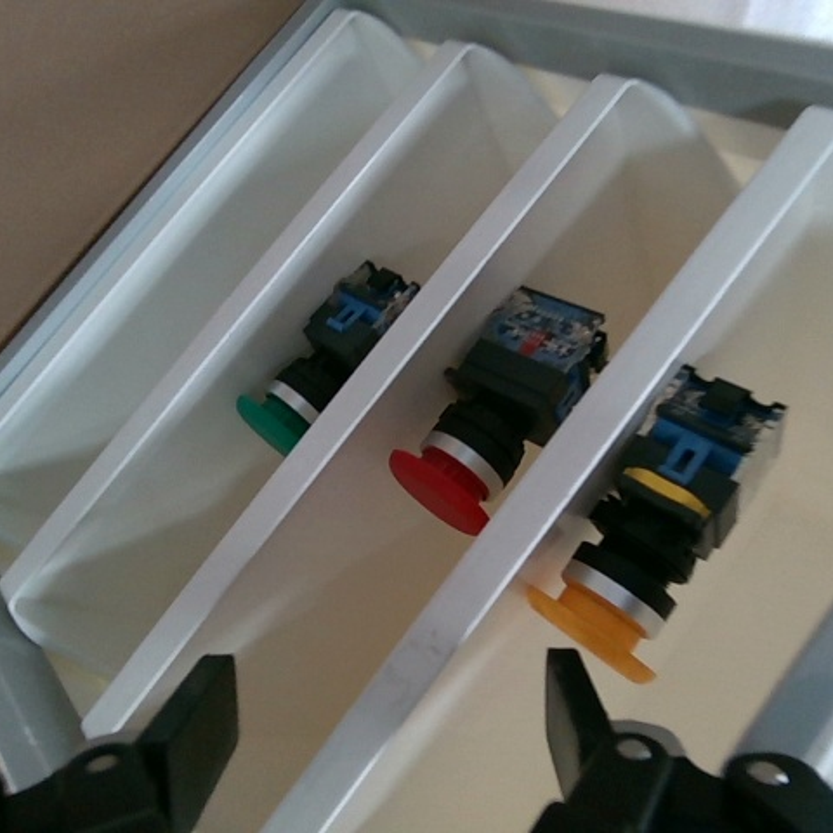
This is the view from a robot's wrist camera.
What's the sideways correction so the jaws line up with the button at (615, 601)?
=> Right 56mm.
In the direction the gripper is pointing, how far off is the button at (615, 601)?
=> 8mm.
